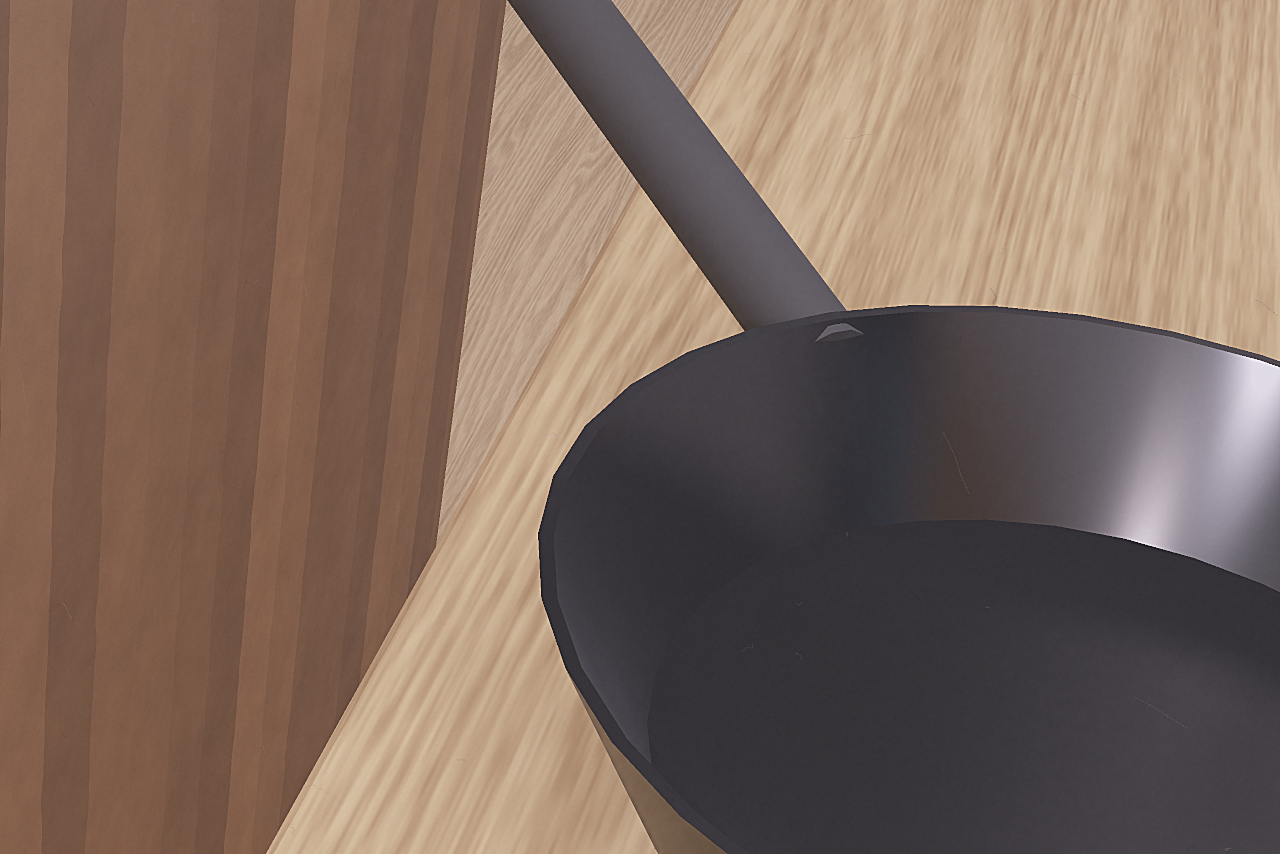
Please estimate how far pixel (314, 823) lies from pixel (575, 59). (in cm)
24.0 centimeters
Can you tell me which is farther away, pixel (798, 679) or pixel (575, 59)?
pixel (575, 59)
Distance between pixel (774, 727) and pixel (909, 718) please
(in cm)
2.9 centimeters
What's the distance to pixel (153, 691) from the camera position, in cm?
142.8 centimeters
